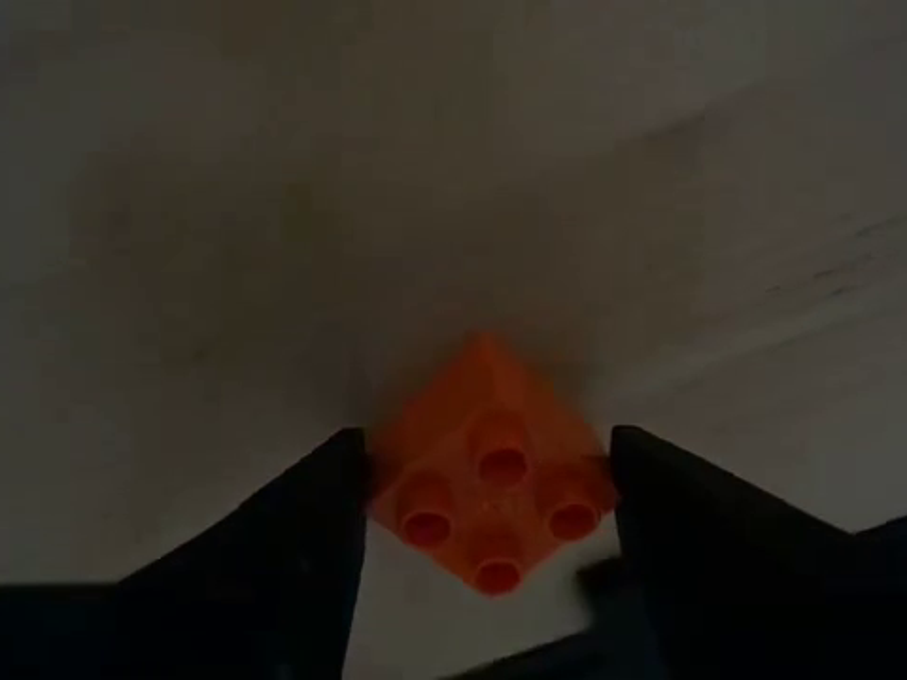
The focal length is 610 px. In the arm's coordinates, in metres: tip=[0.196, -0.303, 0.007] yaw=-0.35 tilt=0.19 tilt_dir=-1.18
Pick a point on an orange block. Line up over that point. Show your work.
Orange block: pixel (488, 480)
Where the gripper would land: (494, 453)
Offset right in the image: about -0.004 m
Offset up in the image: about 0.006 m, ignoring height (the point only appears below the landing spot because of the viewpoint)
Image right, in the arm's axes = (cos(yaw), sin(yaw)) = (cos(-0.35), sin(-0.35)) = (0.939, -0.343)
Image up, in the arm's axes = (-sin(yaw), cos(yaw)) = (0.343, 0.939)
Move = offset right * image right + offset up * image up = -0.004 * (0.939, -0.343) + 0.006 * (0.343, 0.939) = (-0.002, 0.007) m
Goal = tip + move = (0.196, -0.303) + (-0.002, 0.007) = (0.194, -0.296) m
Length of the move = sqrt((-0.002)^2 + 0.007^2) = 0.007 m
Already lined up (within 0.02 m)? 0.007 < 0.02, so yes
